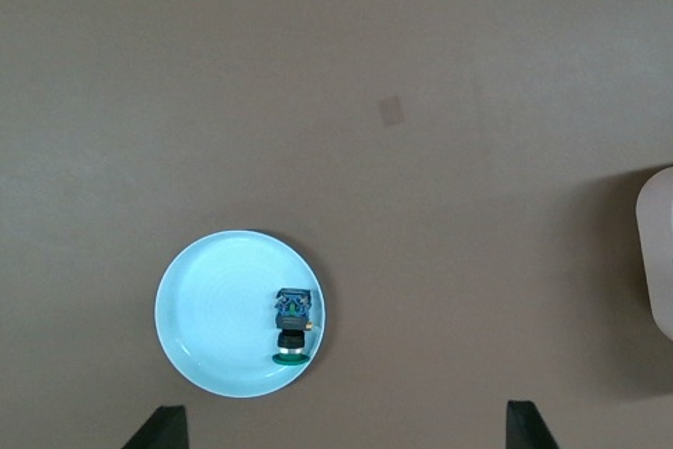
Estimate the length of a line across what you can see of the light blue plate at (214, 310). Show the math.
Physical size ≈ 18.2 cm
Edge pixels: (156, 314), (324, 314)
Apparent size = 324 − 156 = 168 px
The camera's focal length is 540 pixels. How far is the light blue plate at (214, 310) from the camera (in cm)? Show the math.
Distance from the camera = focal length × physical size / apparent size = 540 × 18.2 / 168 = 58.5 cm
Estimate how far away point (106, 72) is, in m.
0.584
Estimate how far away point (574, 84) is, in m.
0.585
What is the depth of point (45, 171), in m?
0.590
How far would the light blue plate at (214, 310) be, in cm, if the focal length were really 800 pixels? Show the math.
Distance from the camera = focal length × physical size / apparent size = 800 × 18.2 / 168 = 86.7 cm
